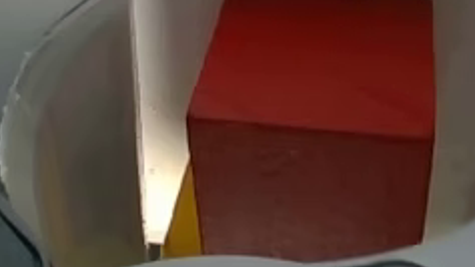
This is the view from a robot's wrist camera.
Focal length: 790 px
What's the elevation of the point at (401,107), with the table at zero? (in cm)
3.5 centimetres.
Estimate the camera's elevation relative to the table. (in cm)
13.4 centimetres.
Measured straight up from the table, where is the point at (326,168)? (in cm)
4.3 centimetres.
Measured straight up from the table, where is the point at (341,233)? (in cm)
4.4 centimetres.
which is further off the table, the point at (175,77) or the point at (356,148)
The point at (356,148).
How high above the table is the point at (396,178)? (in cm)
4.2 centimetres.
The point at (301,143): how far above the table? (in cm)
4.2 centimetres.
